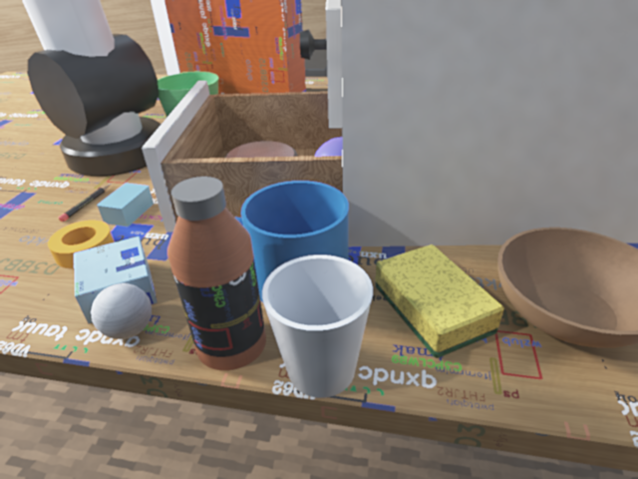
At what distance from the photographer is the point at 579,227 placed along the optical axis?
0.42 meters

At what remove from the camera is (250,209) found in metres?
0.37

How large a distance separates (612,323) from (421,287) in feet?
0.48

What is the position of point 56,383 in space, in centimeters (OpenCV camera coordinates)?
(-84.7, 46.4, 143.7)

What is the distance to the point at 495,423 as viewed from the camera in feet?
0.93

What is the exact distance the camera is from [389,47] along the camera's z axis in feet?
1.09

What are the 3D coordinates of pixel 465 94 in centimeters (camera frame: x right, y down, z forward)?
(11.5, -11.4, 34.9)

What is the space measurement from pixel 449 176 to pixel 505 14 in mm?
130

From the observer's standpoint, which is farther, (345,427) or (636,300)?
(345,427)

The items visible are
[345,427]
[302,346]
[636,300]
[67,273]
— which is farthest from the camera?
[345,427]

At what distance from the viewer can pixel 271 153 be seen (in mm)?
511

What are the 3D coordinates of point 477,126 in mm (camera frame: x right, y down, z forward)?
(129, -92, 364)

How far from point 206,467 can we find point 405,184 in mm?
1104

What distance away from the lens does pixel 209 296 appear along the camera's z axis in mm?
281

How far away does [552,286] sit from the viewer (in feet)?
1.23

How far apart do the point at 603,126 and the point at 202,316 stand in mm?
345

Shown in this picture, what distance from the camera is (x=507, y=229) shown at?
422 mm

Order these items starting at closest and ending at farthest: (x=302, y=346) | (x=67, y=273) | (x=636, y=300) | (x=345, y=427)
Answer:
1. (x=302, y=346)
2. (x=636, y=300)
3. (x=67, y=273)
4. (x=345, y=427)

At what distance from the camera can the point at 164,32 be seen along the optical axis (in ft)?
6.94

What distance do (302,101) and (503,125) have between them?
276 millimetres

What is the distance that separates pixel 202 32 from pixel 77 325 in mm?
466

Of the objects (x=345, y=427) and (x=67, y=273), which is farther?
(x=345, y=427)

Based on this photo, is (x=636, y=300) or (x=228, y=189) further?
(x=228, y=189)
